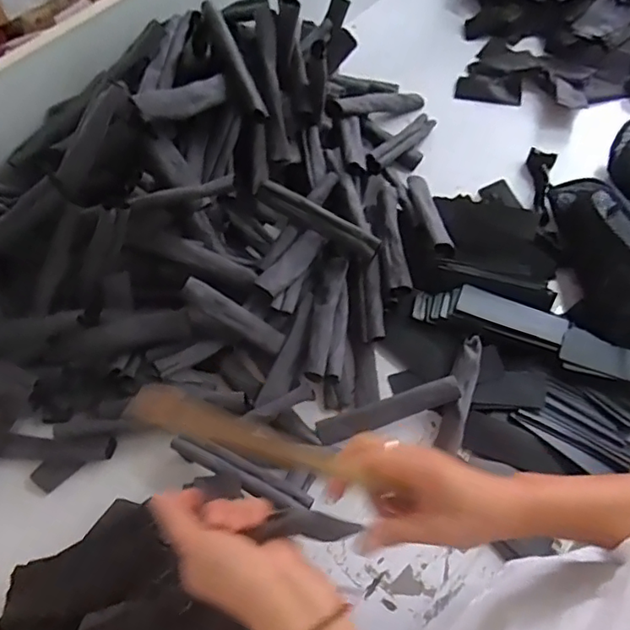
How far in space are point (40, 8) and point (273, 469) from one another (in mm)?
2179

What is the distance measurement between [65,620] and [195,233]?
19.15 inches

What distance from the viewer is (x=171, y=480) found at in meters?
0.732

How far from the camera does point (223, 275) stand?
764 millimetres

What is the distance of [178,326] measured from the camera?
72.0 centimetres

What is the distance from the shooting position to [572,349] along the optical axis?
726 mm

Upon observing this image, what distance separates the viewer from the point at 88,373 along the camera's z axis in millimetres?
722

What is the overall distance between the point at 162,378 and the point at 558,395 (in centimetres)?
52.3

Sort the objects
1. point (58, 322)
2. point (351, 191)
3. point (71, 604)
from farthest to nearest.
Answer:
point (351, 191)
point (58, 322)
point (71, 604)

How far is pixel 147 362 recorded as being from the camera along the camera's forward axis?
2.372ft

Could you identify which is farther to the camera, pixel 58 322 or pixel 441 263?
pixel 441 263

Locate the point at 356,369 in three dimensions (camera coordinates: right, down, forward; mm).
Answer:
(58, 77, 759)

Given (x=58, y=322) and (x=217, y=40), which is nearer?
(x=58, y=322)

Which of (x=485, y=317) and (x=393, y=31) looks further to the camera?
(x=393, y=31)

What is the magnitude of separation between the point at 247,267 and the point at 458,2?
0.796 m

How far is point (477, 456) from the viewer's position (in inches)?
27.03

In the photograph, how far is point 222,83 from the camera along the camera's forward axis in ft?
2.468

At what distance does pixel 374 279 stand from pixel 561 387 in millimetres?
288

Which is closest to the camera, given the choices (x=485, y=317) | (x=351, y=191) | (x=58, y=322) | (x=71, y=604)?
(x=71, y=604)

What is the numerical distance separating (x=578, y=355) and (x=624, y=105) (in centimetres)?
55.7

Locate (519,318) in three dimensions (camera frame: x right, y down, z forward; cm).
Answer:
(28.1, 0.7, 75.0)

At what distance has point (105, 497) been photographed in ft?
2.273

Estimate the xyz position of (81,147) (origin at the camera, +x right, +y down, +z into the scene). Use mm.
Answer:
(-283, -201, 689)
